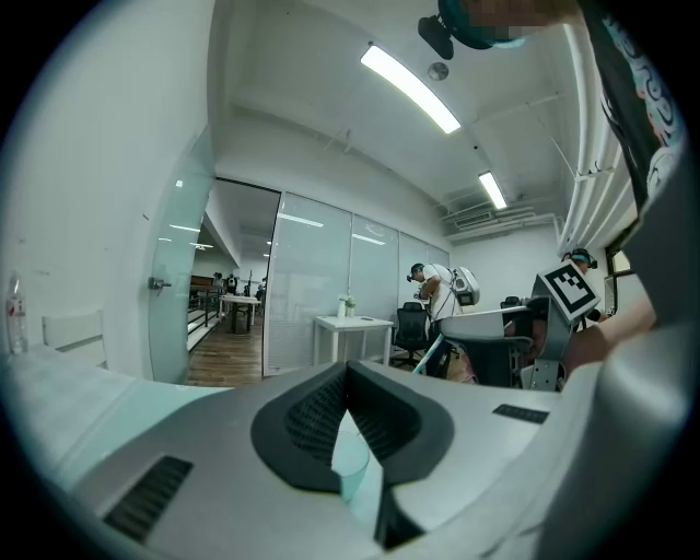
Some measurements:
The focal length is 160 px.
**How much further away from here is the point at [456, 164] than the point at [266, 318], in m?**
about 0.54m

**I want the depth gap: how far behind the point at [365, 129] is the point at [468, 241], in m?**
about 2.13m

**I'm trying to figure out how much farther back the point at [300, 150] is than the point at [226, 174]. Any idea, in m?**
about 0.51m

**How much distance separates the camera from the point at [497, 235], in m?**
about 3.44m

